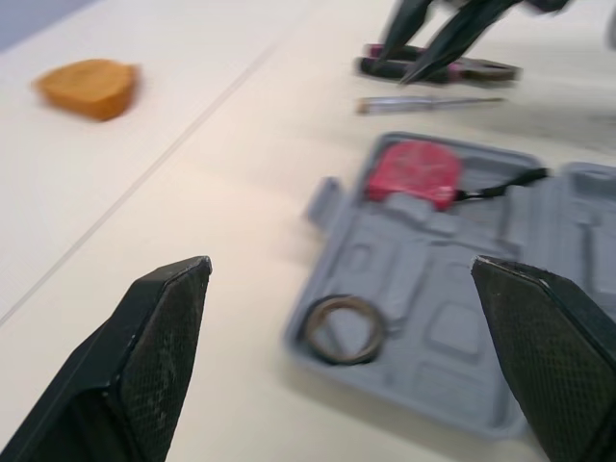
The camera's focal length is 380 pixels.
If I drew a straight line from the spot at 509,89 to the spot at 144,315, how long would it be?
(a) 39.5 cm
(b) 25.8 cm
a
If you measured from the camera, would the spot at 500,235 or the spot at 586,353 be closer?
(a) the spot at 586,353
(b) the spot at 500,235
a
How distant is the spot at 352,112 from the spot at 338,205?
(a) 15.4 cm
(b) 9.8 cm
a
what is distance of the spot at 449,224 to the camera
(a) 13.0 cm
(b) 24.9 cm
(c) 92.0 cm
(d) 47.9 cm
b
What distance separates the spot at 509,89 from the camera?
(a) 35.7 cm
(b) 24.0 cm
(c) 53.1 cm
a
